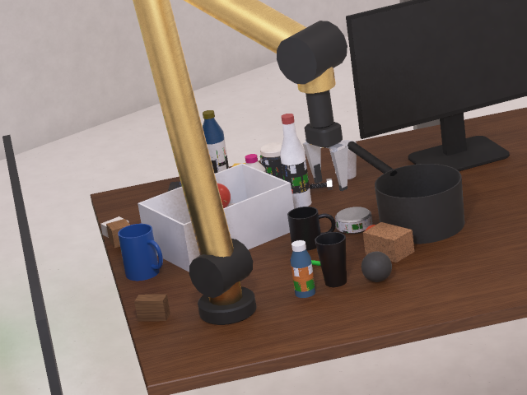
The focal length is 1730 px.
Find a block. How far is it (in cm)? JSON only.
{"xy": [152, 307], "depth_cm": 373.0}
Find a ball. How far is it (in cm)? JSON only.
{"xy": [376, 267], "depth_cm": 373.4}
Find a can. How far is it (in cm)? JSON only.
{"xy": [353, 220], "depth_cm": 401.0}
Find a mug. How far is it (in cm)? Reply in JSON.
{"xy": [140, 252], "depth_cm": 391.8}
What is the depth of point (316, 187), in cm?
428.5
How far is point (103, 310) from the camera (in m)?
5.88
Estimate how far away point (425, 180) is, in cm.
406.9
